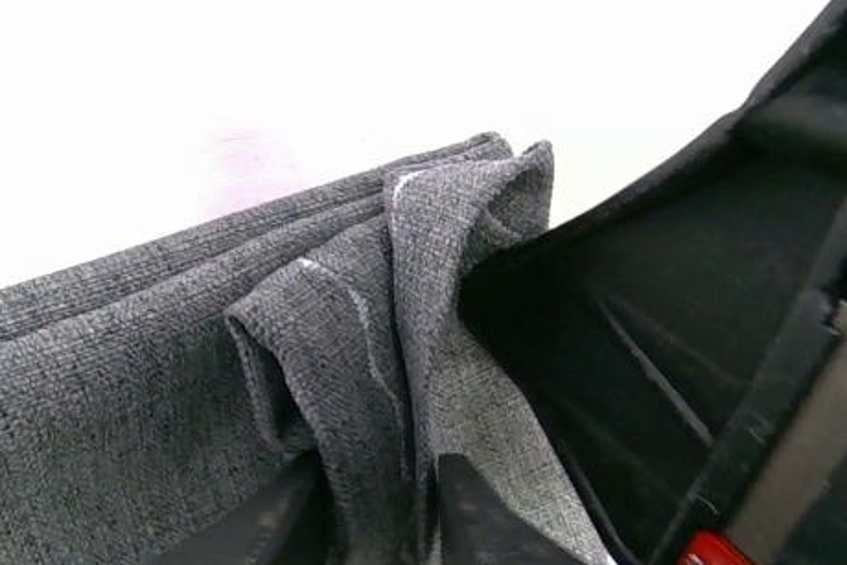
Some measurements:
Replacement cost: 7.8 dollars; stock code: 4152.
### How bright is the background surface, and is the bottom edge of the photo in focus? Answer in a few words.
Very bright, almost washed out; bottom edge blurry.

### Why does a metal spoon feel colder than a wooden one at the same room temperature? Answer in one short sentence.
Metal conducts heat away from your hand faster than wood does.

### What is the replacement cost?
The replacement cost is 7.8 dollars.

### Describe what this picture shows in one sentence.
A piece of dark grey woven fabric lies bunched up on a white surface, with black gripper parts at the right and bottom edges.

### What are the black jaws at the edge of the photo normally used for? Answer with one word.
Gripping

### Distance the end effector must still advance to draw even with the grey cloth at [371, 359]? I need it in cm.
1.4 centimeters

